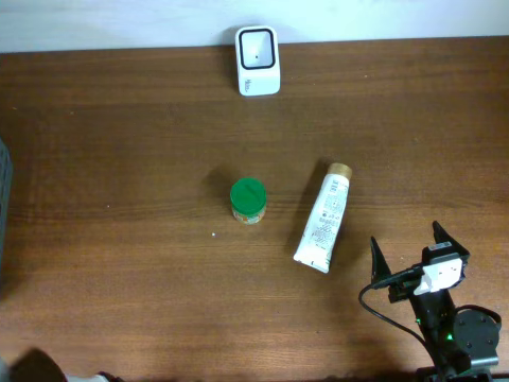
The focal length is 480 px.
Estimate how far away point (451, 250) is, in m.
0.723
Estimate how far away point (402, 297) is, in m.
0.730
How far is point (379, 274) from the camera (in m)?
0.706
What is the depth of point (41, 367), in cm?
45.8
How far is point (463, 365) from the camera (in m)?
0.601
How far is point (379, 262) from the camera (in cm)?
72.1
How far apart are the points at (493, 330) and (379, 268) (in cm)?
17.1
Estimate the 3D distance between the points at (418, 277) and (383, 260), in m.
0.055
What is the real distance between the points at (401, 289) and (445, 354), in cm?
10.3
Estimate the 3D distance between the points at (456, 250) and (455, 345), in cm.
15.8
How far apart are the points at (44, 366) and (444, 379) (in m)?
0.532
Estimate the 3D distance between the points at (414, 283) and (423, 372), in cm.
13.2
